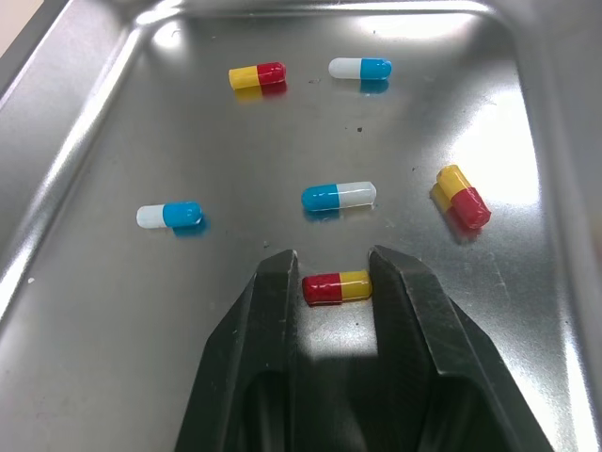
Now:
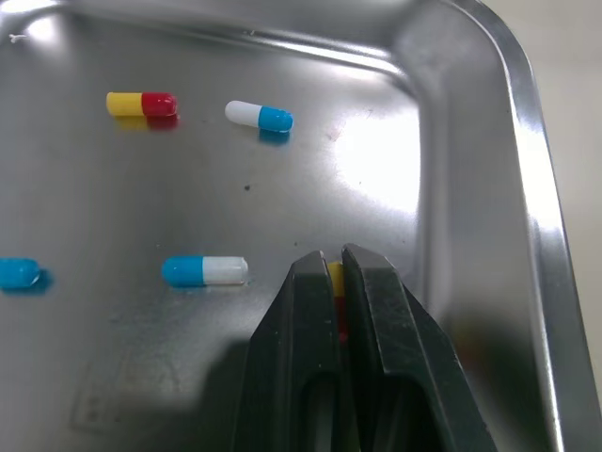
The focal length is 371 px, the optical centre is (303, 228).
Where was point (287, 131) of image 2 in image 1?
[386, 78]
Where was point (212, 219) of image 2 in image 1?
[333, 158]
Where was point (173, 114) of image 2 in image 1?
[284, 79]
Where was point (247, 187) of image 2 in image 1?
[360, 129]
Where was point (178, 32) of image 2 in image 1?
[273, 13]
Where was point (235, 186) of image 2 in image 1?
[348, 130]
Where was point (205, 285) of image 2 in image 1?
[339, 210]
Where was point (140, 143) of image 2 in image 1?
[260, 106]
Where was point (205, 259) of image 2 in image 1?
[338, 185]
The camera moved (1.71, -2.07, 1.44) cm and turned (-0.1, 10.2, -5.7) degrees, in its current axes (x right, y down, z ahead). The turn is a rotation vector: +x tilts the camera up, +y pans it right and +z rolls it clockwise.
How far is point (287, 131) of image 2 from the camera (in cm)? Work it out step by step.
Same point in image 1: (386, 78)
Lens distortion: small
With the camera's turn undone = (386, 78) rotated by (0.1, -10.2, 5.7) degrees = (333, 87)
Parallax in x = 333 - 287 = 46 px
Pixels from centre = 333 - 303 = 30 px
Depth = (focal length * move right - pixels from centre * move ahead) / parallax = (371 * 1.71 - 30 * 1.44) / 46 = (634.41 - 43.2) / 46 = 591.21 / 46 = 12.9 cm
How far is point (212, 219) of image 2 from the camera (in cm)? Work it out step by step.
Same point in image 1: (333, 158)
Lens distortion: small
With the camera's turn undone = (333, 158) rotated by (0.1, -10.2, 5.7) degrees = (274, 157)
Parallax in x = 274 - 212 = 62 px
Pixels from centre = 274 - 303 = -29 px
Depth = (focal length * move right - pixels from centre * move ahead) / parallax = (371 * 1.71 - (-29) * 1.44) / 62 = (634.41 - (-41.76)) / 62 = 676.17 / 62 = 10.9 cm
